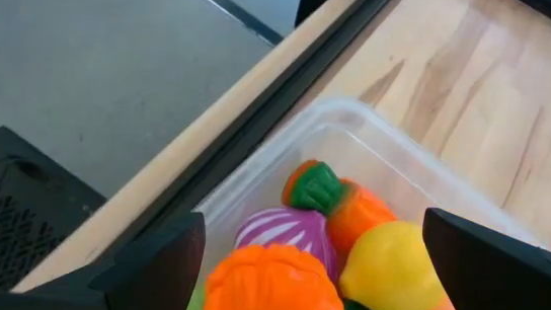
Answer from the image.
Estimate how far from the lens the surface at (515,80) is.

Roughly 30.9 cm.

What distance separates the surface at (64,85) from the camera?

Roughly 115.5 cm.

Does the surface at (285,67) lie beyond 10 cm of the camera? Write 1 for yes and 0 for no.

1

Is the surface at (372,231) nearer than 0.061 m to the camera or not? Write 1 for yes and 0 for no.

0

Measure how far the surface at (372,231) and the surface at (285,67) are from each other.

Roughly 15.0 cm.

